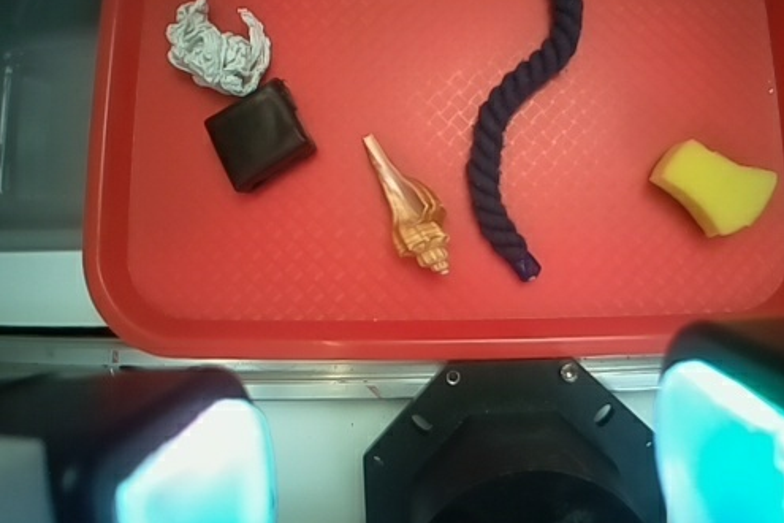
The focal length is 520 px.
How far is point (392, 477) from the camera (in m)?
0.26
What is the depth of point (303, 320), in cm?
28.7
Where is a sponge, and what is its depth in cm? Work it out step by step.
Location: (713, 184)
Edges: (653, 168), (762, 212)
Span in pixels = √((762 - 653)² + (212 - 168)²) = 118 px
Real span ≈ 5.9 cm
Depth = focal length × real span / span in pixels = 520 × 5.9 / 118 = 26.0 cm
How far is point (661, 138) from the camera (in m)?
0.30
